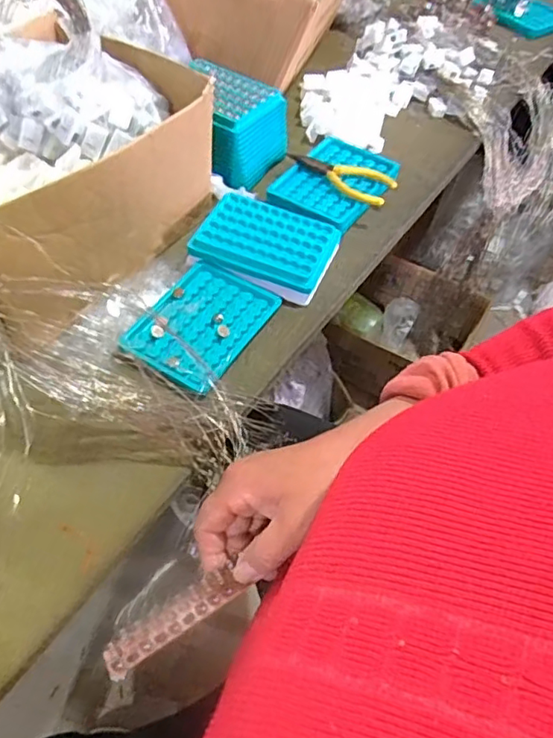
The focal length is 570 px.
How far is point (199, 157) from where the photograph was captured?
56.1 cm

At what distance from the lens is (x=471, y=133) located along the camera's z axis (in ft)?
2.485

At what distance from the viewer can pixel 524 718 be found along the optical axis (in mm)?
162

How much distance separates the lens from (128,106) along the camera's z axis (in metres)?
0.511

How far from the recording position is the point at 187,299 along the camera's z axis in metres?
0.537

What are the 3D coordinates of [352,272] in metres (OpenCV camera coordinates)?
(0.075, -0.096, 0.586)

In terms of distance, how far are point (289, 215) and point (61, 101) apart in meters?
0.232

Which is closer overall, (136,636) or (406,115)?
(136,636)

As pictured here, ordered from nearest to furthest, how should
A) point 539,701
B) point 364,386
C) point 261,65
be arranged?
point 539,701
point 261,65
point 364,386

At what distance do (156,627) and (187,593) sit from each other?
0.028 meters

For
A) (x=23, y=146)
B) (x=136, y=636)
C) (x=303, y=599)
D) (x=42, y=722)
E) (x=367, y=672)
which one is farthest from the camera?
(x=42, y=722)

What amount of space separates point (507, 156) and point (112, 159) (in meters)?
0.559

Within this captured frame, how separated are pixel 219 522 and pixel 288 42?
609 mm

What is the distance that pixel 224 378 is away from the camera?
1.577 feet

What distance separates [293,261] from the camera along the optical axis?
1.828 feet

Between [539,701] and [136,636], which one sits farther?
[136,636]

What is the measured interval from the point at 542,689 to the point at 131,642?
26.8 centimetres

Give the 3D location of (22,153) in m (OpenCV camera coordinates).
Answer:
(-0.222, -0.187, 0.501)

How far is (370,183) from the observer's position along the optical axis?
0.641m

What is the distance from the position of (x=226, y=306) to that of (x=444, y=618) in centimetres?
38.9

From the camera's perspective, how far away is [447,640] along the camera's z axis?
0.624ft

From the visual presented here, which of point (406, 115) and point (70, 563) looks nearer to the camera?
point (70, 563)

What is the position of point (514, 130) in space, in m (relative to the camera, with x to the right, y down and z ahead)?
(0.315, -0.316, 0.793)
